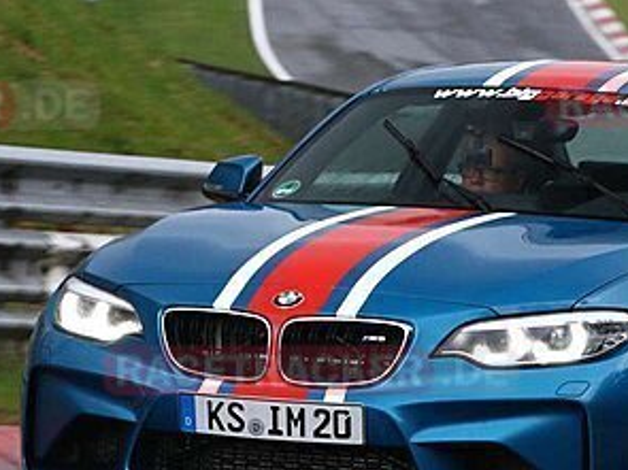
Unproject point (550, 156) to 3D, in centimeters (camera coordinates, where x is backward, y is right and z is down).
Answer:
(-1717, 71, -24)

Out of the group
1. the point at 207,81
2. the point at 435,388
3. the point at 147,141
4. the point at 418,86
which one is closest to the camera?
the point at 435,388

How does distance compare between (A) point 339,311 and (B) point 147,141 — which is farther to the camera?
(B) point 147,141

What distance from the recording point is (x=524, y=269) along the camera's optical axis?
599 inches

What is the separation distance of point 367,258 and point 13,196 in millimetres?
9749

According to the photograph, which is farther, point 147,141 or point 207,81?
point 207,81

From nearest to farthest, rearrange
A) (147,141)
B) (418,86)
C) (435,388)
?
1. (435,388)
2. (418,86)
3. (147,141)

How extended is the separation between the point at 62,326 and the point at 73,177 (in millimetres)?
9733

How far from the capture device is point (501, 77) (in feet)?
58.8

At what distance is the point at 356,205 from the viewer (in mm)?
17016

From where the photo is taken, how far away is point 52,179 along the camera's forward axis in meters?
25.3

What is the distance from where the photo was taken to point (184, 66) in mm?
37426

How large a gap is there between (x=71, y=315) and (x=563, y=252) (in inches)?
53.8

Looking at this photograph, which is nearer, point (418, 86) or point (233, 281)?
point (233, 281)

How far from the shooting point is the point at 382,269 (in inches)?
597

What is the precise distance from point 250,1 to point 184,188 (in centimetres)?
3994

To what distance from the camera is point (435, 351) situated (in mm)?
14732

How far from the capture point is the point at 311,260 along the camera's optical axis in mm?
15338

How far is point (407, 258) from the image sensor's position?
15.3m

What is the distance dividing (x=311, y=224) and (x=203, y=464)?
1.29 m

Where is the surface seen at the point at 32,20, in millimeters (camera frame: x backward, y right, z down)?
(-33236, -1628, -1246)

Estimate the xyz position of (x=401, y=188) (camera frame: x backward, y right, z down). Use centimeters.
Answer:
(-1722, 26, -14)

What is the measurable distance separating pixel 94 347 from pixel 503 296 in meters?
1.21
